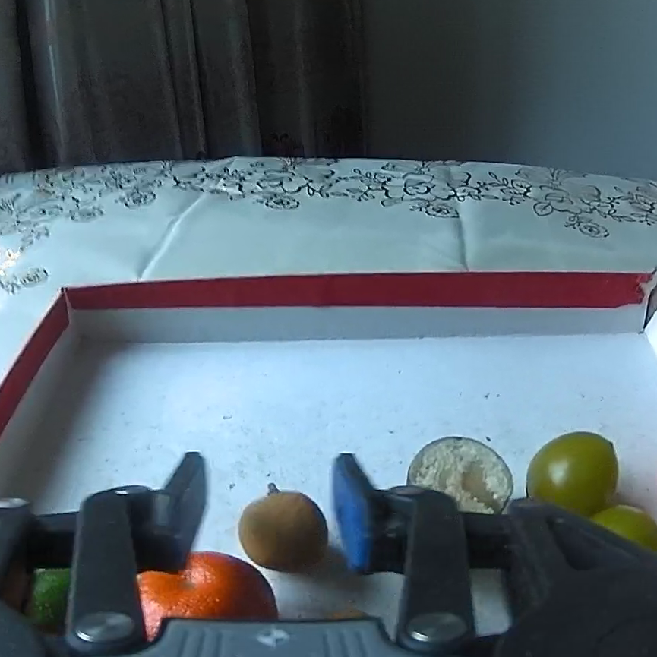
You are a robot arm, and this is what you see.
[request] Give me the width of the small brown fruit at x=282, y=525, please.
A. 6.0 cm B. 3.0 cm C. 11.9 cm
[reply] B
[request] Could you tell me how far apart the small brown fruit at x=282, y=525 and the red-rimmed white tray at x=364, y=289 really are?
A. 19.9 cm B. 29.2 cm C. 42.9 cm D. 13.5 cm
[reply] D
[request] How far off is the green fruit at x=50, y=594 from whoever took this picture?
A. 38.7 cm B. 14.4 cm C. 8.8 cm D. 23.6 cm
[reply] B
[request] How far into the scene is the red-rimmed white tray at x=364, y=289, counting from the camera?
A. 47.6 cm B. 26.9 cm C. 84.1 cm D. 15.2 cm
[reply] B
